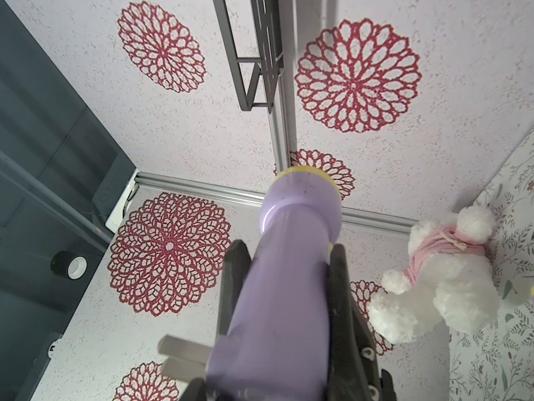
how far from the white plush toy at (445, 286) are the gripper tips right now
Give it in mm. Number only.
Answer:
405
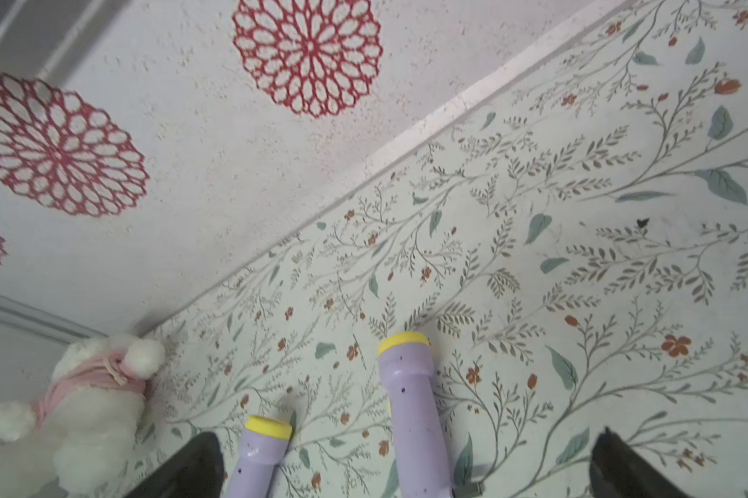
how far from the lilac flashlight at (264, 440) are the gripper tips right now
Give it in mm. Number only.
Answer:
319
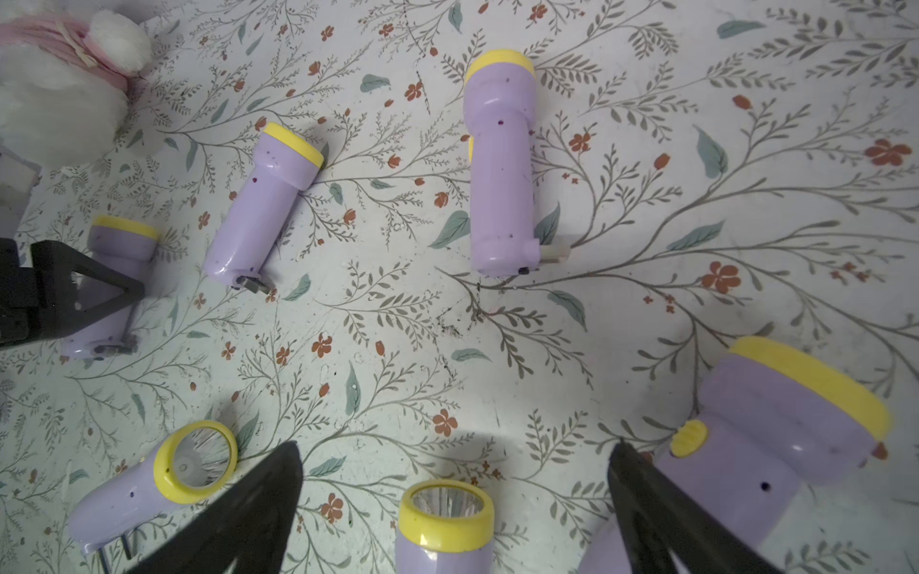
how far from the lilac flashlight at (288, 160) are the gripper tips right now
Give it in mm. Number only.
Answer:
239
